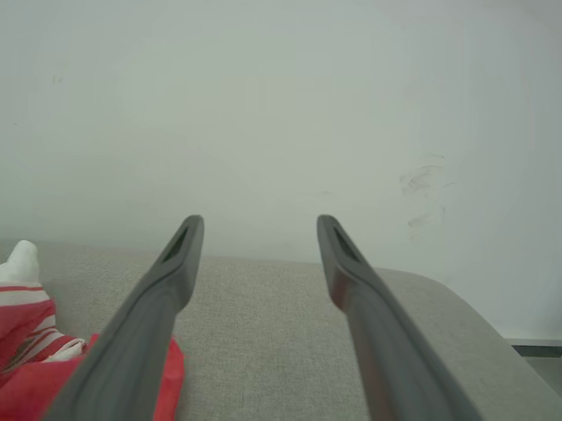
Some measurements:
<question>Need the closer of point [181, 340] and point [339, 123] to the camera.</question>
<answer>Point [181, 340] is closer to the camera.</answer>
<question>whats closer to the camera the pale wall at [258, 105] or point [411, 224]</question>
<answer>The pale wall at [258, 105], by the look of it.</answer>
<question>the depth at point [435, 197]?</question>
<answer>Its depth is about 64.2 cm.</answer>
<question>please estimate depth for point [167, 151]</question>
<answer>Around 56.7 cm.</answer>
